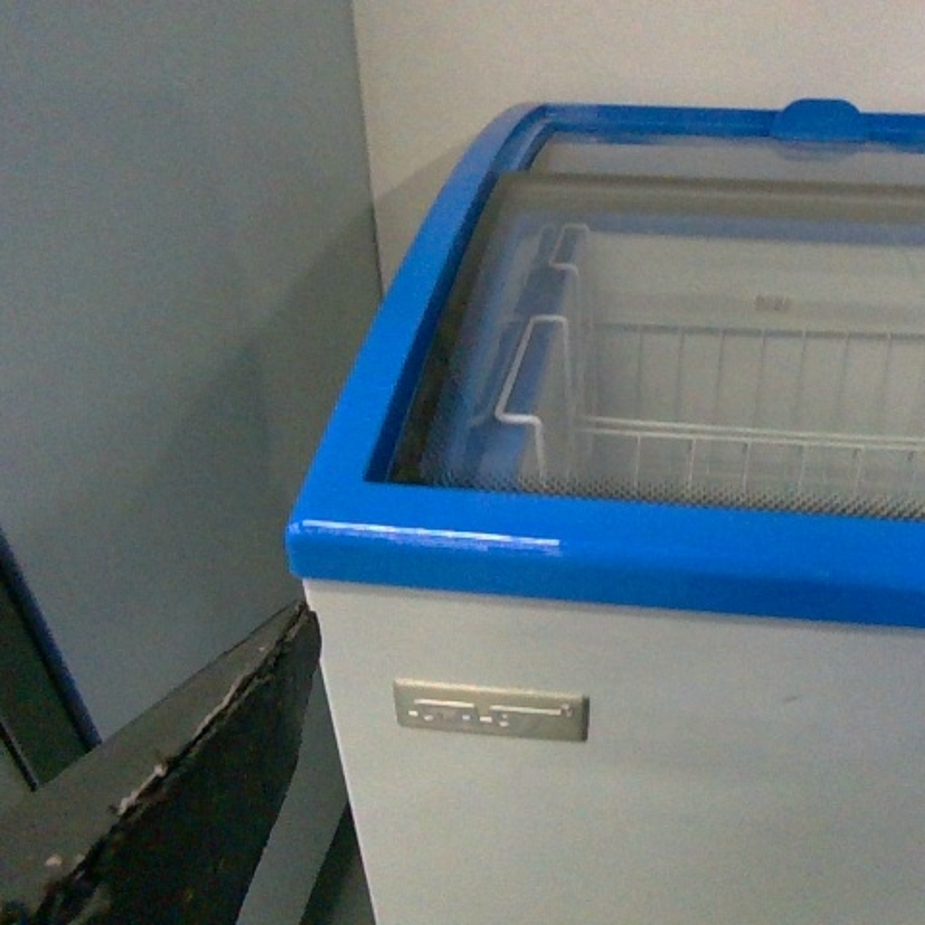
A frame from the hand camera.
Q1. Compute the depth of the small metal nameplate in camera coordinates.
A1. 281 millimeters.

Q2. If you measured the small metal nameplate with a tape, what would you get along its longest side?
A2. 70 millimeters.

